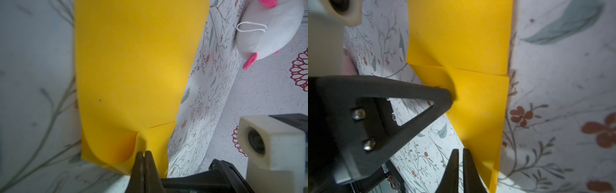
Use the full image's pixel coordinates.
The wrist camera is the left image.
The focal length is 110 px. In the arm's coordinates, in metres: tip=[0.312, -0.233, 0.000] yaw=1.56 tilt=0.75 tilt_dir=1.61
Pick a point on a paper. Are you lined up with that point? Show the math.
Paper: pixel (133, 66)
Going straight down, the gripper lands at: (140, 154)
Gap right in the picture ≈ -0.005 m
Gap up in the picture ≈ 0.073 m
Picture right, in the arm's axes = (cos(yaw), sin(yaw)) = (cos(1.56), sin(1.56)) = (0.011, 1.000)
Picture up, in the arm's axes = (-sin(yaw), cos(yaw)) = (-1.000, 0.011)
Move = gap right × picture right + gap up × picture up = -0.005 × (0.011, 1.000) + 0.073 × (-1.000, 0.011) = (-0.073, -0.004) m
Goal = tip + move = (0.312, -0.233) + (-0.073, -0.004) = (0.239, -0.237) m
Length of the move = √((-0.073)² + (-0.004)²) = 0.073 m
Lined up (within 0.02 m)? 0.073 ≥ 0.02, so no
